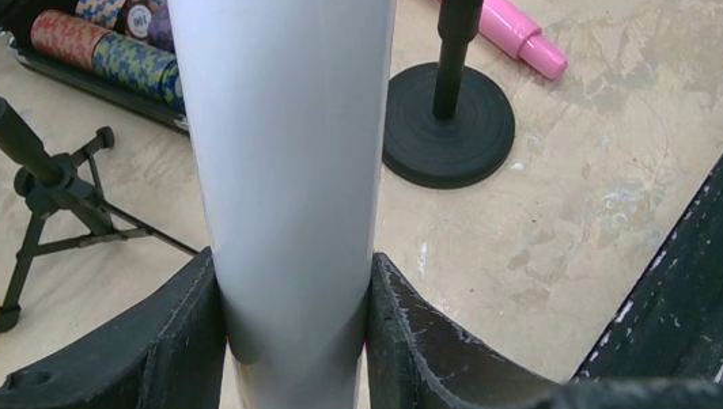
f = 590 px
1. From where this photo was taken, how far away is the spot at pixel (55, 377)?
[a] 0.039 m
[b] 0.012 m
[c] 0.071 m
[d] 0.022 m
c
2. I need to know which of the spot at pixel (124, 241) and the spot at pixel (345, 181) is farther from the camera.
[a] the spot at pixel (345, 181)
[b] the spot at pixel (124, 241)
b
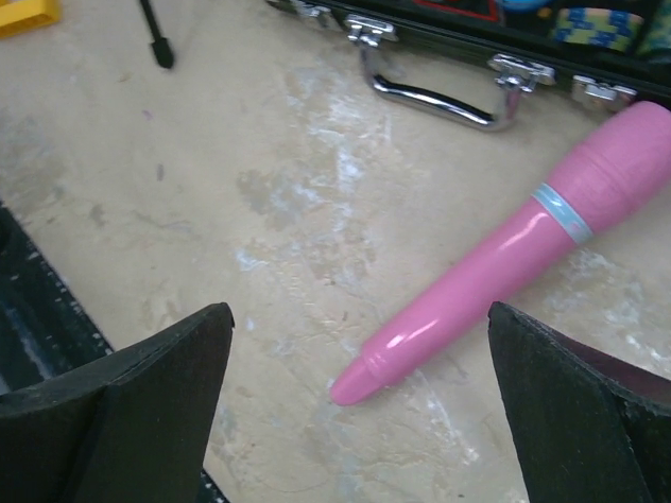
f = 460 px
3. From where this photo was taken, how far away is the spot at pixel (267, 350)?
[a] 0.896 m
[b] 0.201 m
[c] 0.544 m
[d] 0.331 m
d
4. I need to know which of the spot at pixel (112, 59) and the spot at pixel (419, 452) is farther from the camera.
[a] the spot at pixel (419, 452)
[b] the spot at pixel (112, 59)
b
